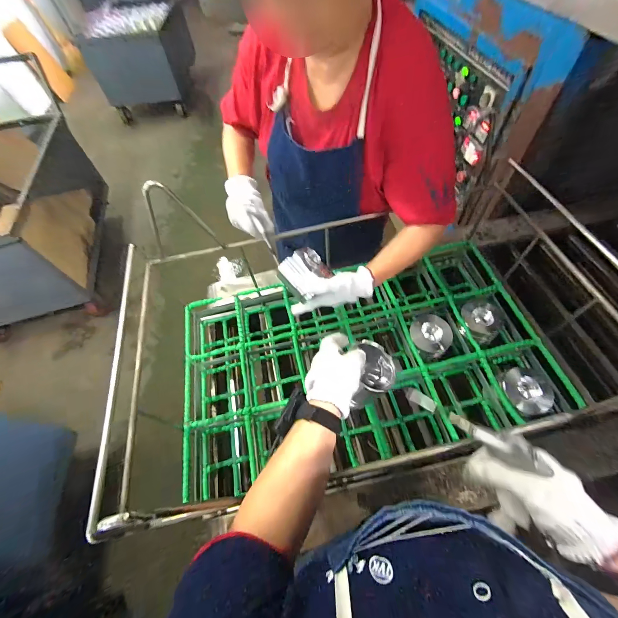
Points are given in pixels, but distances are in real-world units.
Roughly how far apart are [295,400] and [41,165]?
1.794m

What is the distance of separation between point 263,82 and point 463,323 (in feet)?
2.177

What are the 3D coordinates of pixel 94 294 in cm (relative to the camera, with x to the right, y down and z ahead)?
(-124.9, -8.6, 169.9)

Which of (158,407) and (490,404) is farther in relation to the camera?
(158,407)

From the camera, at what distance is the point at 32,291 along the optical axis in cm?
166.4

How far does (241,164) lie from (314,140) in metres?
0.220

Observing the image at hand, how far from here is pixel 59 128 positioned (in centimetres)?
156.6

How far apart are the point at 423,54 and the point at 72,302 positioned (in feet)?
6.963

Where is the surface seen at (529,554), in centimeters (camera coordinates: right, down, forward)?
(17.1, 19.0, 22.6)

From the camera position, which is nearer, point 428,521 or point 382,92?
point 428,521

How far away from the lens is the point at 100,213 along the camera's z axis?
193.6 centimetres

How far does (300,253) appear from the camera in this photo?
580mm

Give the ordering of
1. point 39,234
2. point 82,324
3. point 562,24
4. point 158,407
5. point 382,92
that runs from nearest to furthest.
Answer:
point 382,92, point 562,24, point 39,234, point 158,407, point 82,324

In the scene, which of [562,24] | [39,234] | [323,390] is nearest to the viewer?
[323,390]

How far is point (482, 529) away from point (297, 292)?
0.451 meters

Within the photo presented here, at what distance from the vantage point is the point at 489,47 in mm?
802

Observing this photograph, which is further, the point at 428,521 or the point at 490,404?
the point at 490,404

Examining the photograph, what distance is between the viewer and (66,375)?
1774 millimetres

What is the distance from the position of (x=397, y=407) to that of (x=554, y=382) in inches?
13.18

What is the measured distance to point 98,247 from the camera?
1825 millimetres

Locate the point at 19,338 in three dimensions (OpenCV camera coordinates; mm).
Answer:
(-1621, 165, 1630)

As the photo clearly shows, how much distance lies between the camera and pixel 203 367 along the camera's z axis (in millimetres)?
768

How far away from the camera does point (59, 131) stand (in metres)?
1.588
